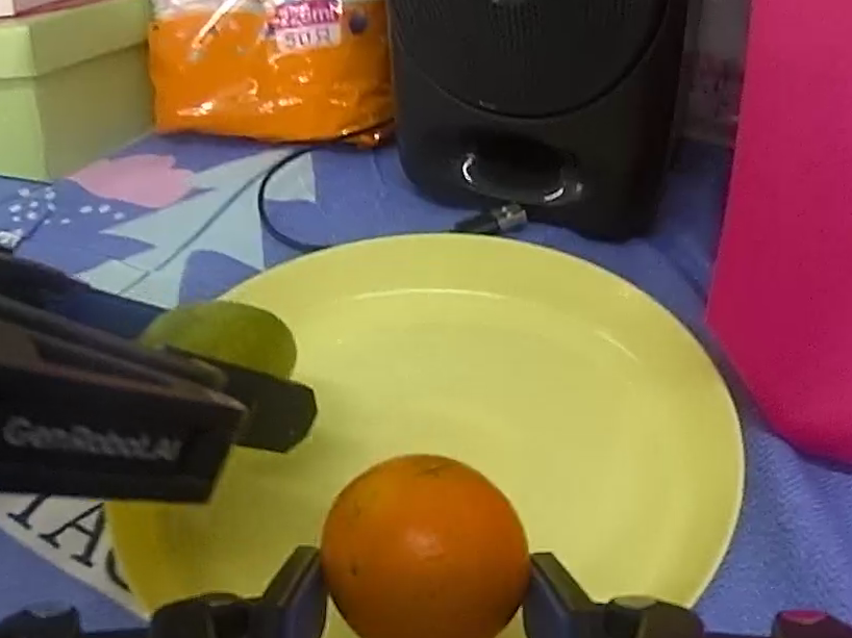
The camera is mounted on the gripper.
1. Planning a pinch grasp on the large orange near (421, 539): how wide is it?
1.4 inches
2. How far does the large orange near (421, 539) sit from the pale yellow plate near (519, 361)?
5.7 inches
3. Pick the farther one: the pale yellow plate near (519, 361) or the large orange near (421, 539).
the pale yellow plate
